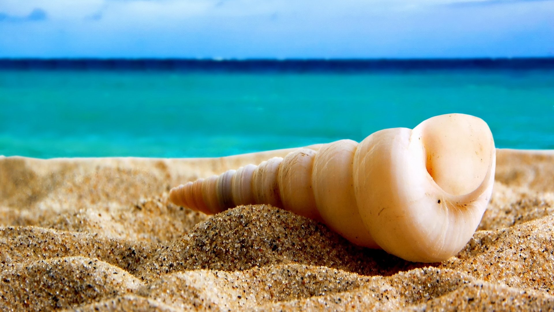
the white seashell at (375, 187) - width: 0.017 metres
